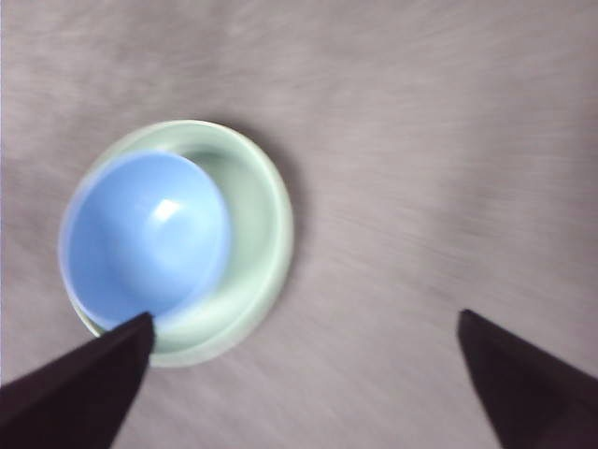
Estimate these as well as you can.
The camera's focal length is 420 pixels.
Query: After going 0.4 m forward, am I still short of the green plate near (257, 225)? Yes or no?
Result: no
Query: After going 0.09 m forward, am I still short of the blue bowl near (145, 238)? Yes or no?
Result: yes
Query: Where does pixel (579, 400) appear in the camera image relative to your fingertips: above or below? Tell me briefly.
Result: Pixel (579, 400) appears below the fingertips in the camera image.
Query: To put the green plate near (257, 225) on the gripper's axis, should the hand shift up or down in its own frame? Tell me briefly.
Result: Go down.
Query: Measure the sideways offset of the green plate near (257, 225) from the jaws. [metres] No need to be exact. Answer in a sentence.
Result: The lateral shift required before the jaws line up with the green plate near (257, 225) is 0.04 m left.
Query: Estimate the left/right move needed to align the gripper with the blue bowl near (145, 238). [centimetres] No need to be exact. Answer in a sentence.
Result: The sideways correction needed to align the end effector with the blue bowl near (145, 238) is 14 cm left.
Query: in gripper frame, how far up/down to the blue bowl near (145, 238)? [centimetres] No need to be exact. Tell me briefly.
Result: You'd move 7 cm down.
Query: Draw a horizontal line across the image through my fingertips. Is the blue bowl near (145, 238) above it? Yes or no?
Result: Yes.
